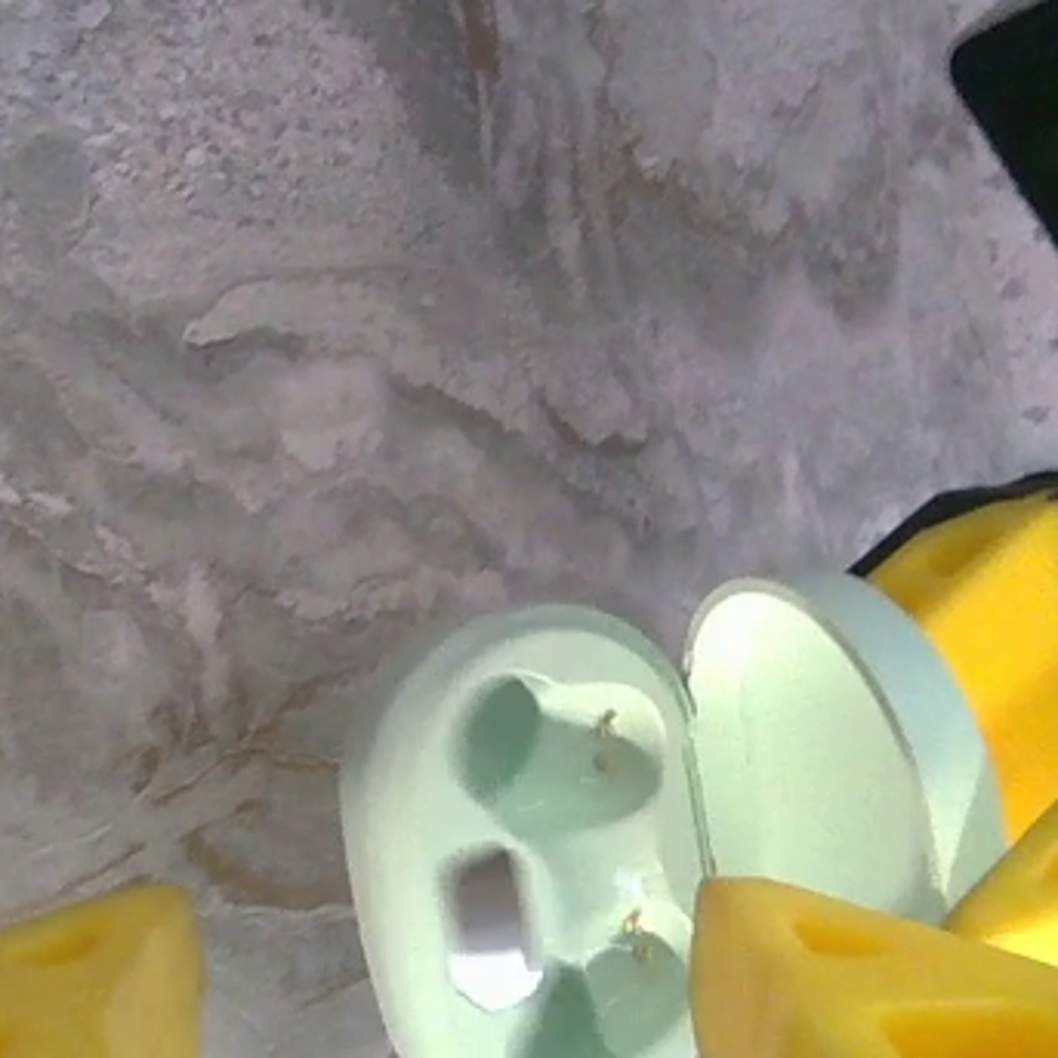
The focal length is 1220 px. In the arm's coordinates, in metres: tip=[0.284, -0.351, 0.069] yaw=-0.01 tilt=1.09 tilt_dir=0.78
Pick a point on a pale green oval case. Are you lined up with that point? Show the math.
Pale green oval case: at (547, 785)
Where the gripper would land if it went straight down: (30, 905)
Offset right in the image ~ 0.026 m
Offset up in the image ~ 0.012 m
Image right, in the arm's axes = (cos(yaw), sin(yaw)) = (cos(-0.01), sin(-0.01)) = (1.000, -0.010)
Image up, in the arm's axes = (-sin(yaw), cos(yaw)) = (0.010, 1.000)
Move = offset right * image right + offset up * image up = 0.026 * (1.000, -0.010) + 0.012 * (0.010, 1.000) = (0.026, 0.012) m
New position = tip + move = (0.284, -0.351) + (0.026, 0.012) = (0.310, -0.339) m
Length of the move = sqrt(0.026**2 + 0.012**2) = 0.029 m
Lined up (within 0.02 m)? 0.029 >= 0.02, so no
